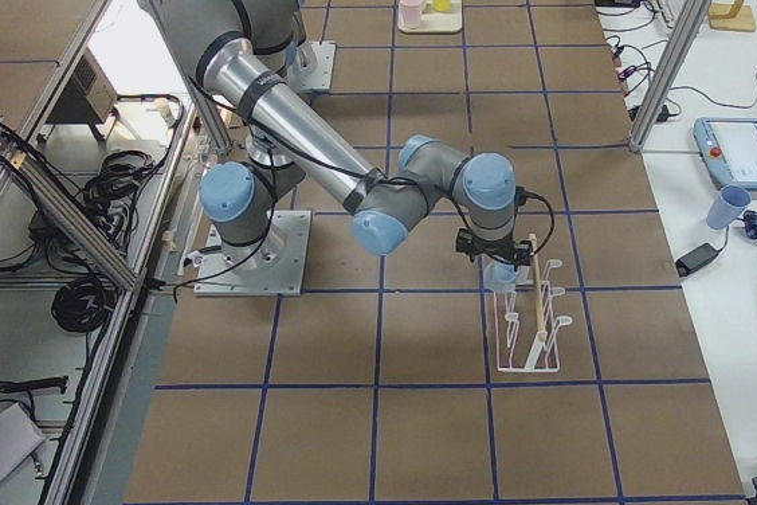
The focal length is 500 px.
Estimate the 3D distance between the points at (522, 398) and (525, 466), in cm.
14.2
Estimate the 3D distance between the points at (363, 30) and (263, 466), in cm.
147.5
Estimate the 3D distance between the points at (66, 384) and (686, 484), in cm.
197.6
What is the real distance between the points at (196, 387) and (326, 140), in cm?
64.3
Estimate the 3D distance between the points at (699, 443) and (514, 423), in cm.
36.8
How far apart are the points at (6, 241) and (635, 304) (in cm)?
244.0
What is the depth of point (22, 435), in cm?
162.4
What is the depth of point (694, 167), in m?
1.480
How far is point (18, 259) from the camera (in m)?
2.033
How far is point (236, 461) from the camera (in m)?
0.985
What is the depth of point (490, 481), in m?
0.962
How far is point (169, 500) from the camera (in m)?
0.951
